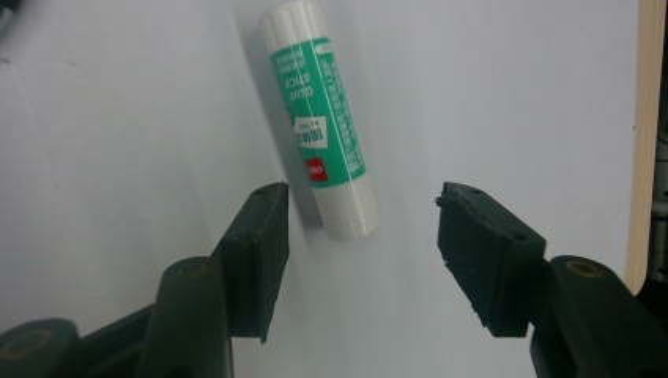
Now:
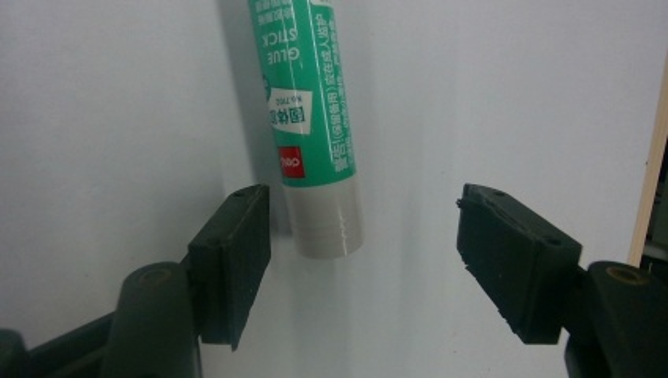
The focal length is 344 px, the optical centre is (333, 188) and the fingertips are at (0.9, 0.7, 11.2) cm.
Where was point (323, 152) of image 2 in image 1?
[339, 159]
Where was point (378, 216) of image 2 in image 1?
[389, 203]
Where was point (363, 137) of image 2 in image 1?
[368, 142]
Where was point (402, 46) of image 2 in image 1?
[390, 65]
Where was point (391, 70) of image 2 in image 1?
[384, 85]
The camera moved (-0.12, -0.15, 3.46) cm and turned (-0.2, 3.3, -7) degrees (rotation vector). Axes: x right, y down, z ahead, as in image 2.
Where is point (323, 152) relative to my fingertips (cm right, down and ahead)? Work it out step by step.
In image 1: (339, 159)
Lens distortion: small
With the camera's turn undone = (339, 159) rotated by (0.2, -3.3, 7) degrees = (323, 158)
Disparity in y = 158 - 152 = 6 px, too small to triangulate
Depth ≈ 10.1 cm
Right of the camera = (x - centre x) · depth / focal length = (323 - 333) · 10.1 / 344 = -0.3 cm
Down from the camera = (y - centre y) · depth / focal length = (152 - 188) · 10.1 / 344 = -1.1 cm
Offset = (right, down, depth) - fingertips = (-0.3, -1.1, 10.1) - (0.9, 0.7, 11.2) = (-1.2, -1.8, -1.1) cm
Would closing now pinch that exact spot? no
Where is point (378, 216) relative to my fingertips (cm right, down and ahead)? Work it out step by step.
In image 1: (389, 203)
Lens distortion: small, but there's too little parallax to triangulate reliably
Depth ≈ 14.6 cm
Right of the camera = (x - centre x) · depth / focal length = (378 - 333) · 14.6 / 344 = 1.9 cm
Down from the camera = (y - centre y) · depth / focal length = (216 - 188) · 14.6 / 344 = 1.2 cm
Offset = (right, down, depth) - fingertips = (1.9, 1.2, 14.6) - (0.9, 0.7, 11.2) = (1.0, 0.5, 3.4) cm
Would closing now pinch that exact spot? no
